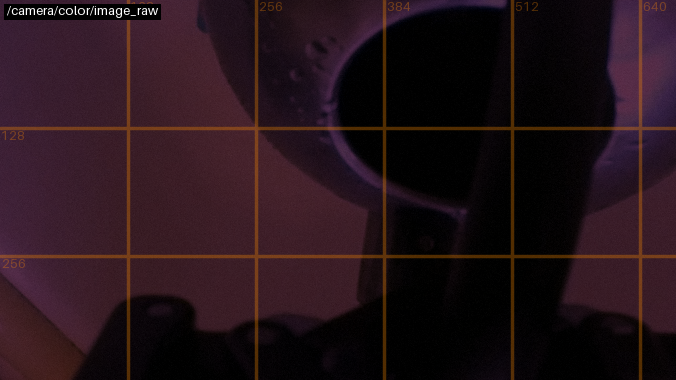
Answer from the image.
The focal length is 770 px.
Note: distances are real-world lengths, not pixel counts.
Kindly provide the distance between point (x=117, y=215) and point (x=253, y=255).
~108 millimeters.
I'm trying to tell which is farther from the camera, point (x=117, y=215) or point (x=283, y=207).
Point (x=283, y=207).
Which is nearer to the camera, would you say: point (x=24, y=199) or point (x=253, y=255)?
Point (x=24, y=199).
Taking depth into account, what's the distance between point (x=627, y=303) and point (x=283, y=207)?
~211 millimeters.
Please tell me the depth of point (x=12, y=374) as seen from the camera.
~374 millimeters.
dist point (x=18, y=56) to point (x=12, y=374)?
~157 millimeters.
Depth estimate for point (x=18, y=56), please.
~349 millimeters.
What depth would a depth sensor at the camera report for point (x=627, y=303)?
~393 millimeters.
